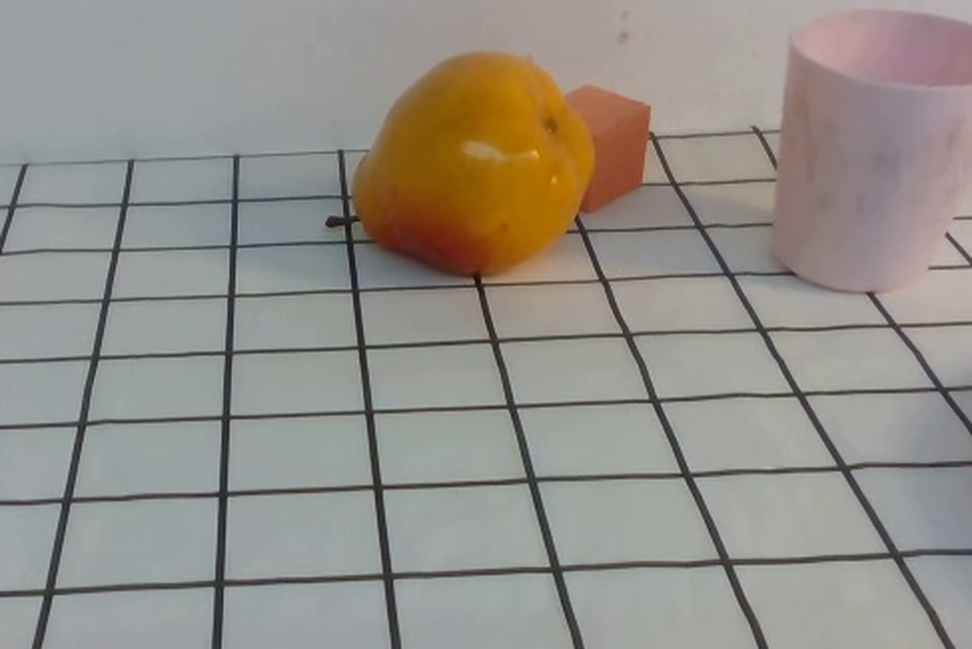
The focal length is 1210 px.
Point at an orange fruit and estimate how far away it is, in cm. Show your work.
Pixel: (474, 162)
Opposite edges: (431, 264), (532, 62)
Span in the image = √((532 − 431)² + (264 − 62)²) = 226 px
True span ≈ 8.3 cm
Distance from the camera = focal length × true span / span in the image = 1210 × 8.3 / 226 = 44.4 cm
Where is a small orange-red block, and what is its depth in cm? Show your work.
Pixel: (611, 142)
Opposite edges: (606, 89), (621, 196)
Span in the image = √((621 − 606)² + (196 − 89)²) = 108 px
True span ≈ 4.6 cm
Distance from the camera = focal length × true span / span in the image = 1210 × 4.6 / 108 = 51.5 cm
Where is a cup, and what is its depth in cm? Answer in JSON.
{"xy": [873, 146], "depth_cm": 43.0}
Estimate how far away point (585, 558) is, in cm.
36.0
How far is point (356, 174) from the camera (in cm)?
50.5
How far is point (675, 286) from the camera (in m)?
0.48
